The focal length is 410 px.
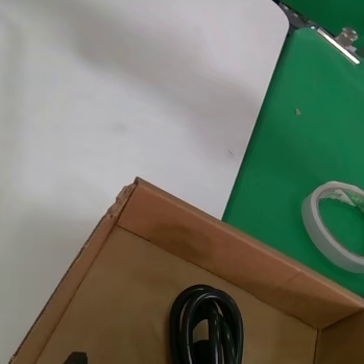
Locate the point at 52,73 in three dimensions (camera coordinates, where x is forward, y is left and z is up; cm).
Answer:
(35.4, 10.9, 9.2)

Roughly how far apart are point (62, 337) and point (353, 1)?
1294 millimetres

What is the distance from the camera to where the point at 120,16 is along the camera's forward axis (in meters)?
0.435

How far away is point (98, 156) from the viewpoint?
1.058 ft

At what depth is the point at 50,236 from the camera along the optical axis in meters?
0.272

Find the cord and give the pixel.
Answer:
(207, 358)

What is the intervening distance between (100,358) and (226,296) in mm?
84

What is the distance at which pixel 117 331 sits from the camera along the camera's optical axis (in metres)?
0.250

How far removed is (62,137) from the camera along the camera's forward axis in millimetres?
320

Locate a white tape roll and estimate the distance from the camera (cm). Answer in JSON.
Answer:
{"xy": [347, 226], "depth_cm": 38.7}

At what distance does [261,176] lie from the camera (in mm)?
379

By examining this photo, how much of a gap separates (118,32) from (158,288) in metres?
0.268

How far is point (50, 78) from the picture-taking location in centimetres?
35.0

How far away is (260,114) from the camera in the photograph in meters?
0.432

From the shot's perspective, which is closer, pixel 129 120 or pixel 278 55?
pixel 129 120

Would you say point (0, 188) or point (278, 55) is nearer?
point (0, 188)

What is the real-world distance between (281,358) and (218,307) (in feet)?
0.222

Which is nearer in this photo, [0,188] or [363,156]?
[0,188]

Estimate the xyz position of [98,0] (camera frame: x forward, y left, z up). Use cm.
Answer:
(43.5, 8.7, 19.0)
